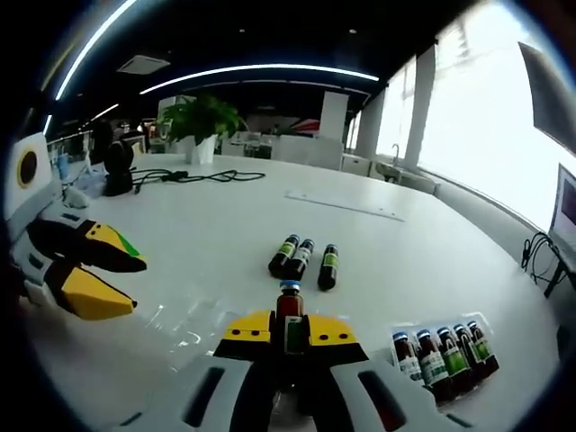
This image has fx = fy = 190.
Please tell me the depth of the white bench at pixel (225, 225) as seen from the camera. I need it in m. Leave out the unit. 0.28
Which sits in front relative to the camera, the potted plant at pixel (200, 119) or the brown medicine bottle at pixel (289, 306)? brown medicine bottle
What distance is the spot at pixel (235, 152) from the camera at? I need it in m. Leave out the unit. 4.28
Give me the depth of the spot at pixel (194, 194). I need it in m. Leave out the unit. 0.38
